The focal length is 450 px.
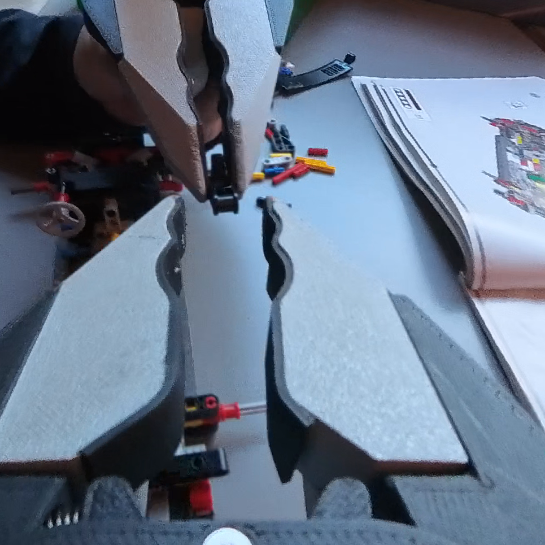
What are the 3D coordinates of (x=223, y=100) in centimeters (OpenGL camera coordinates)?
(-2.0, 6.6, -16.8)

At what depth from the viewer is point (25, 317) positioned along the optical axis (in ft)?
0.276

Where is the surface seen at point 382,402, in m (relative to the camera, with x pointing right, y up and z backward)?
(0.017, -0.020, -0.075)

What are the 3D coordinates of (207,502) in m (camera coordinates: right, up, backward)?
(-0.025, -0.084, -0.171)

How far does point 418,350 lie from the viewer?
85 mm

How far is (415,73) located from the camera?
0.465m

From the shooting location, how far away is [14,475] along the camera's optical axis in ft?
0.199

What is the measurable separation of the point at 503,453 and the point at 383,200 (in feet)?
0.898

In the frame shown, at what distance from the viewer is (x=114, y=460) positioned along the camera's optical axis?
65 millimetres

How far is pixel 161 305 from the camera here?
89 mm

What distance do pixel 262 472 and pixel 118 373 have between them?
0.145 meters

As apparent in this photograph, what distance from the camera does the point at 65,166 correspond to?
290mm

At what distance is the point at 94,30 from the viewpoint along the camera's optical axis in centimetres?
16.9

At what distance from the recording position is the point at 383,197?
0.331 m
